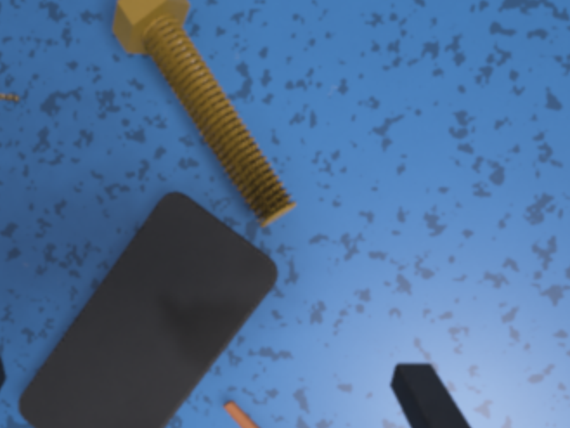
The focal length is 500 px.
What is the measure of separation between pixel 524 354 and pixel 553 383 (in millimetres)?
18

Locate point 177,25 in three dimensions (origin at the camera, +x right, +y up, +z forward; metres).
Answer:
(-0.050, 0.084, 0.235)

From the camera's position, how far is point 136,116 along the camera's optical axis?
9.84 inches

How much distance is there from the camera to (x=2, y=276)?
0.241 m

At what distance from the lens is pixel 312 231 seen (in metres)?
0.246

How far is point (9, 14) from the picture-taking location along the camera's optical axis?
25.3 cm

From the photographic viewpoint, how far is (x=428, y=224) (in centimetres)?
24.8

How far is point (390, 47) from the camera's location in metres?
0.255

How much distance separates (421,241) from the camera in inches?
9.73

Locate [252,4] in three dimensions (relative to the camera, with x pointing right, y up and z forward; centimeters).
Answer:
(-1.8, 9.8, 25.6)

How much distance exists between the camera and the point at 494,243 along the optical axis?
24.8cm
